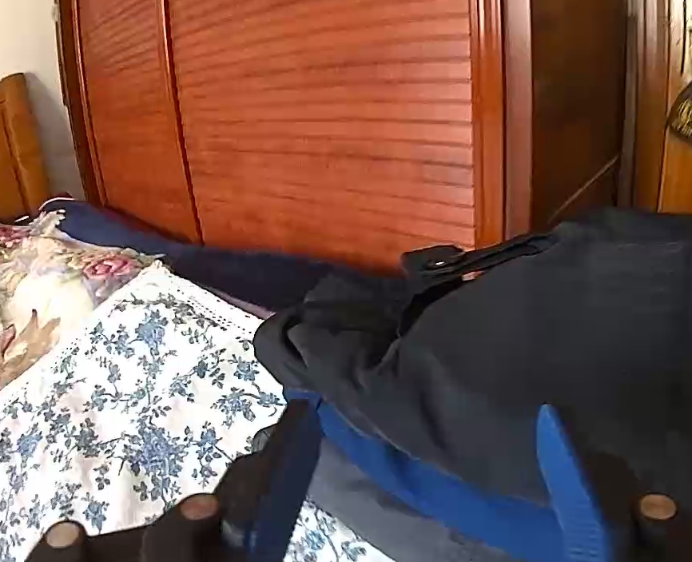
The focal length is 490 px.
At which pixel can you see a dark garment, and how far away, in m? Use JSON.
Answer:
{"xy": [597, 345], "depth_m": 0.205}

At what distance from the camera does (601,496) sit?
0.073 meters

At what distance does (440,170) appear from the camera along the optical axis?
0.565m

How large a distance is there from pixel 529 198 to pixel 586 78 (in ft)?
0.814

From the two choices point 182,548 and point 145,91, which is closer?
point 182,548

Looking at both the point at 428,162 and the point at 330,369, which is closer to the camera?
the point at 330,369

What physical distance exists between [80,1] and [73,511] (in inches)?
55.27

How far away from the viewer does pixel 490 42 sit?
445mm

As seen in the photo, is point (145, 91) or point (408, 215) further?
point (145, 91)

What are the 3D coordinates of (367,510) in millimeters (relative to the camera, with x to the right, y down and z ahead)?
(10, 152, 302)

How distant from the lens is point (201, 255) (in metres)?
0.802

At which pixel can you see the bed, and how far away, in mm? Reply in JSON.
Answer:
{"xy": [37, 433], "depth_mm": 506}

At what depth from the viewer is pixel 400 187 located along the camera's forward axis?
0.618 metres

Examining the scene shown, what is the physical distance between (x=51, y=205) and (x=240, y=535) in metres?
1.717

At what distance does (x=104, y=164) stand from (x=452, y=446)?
147.4 centimetres

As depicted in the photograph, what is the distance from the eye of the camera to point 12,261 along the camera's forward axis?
1090mm

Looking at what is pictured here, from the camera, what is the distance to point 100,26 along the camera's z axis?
1.089 m

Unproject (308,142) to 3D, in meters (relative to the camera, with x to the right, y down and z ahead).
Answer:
(-0.059, -0.200, 0.695)

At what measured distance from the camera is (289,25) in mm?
627
